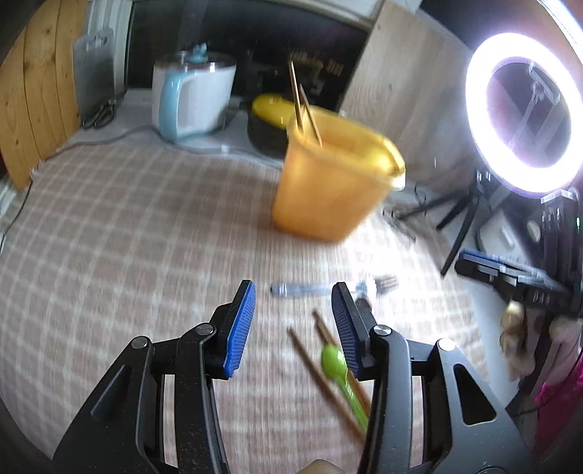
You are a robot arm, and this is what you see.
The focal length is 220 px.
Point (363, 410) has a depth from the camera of 7 in.
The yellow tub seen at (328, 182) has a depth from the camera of 9 in.
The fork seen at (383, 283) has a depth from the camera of 12 in.
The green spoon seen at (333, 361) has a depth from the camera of 8 in.
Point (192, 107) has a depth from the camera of 13 in.
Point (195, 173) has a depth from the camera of 13 in.
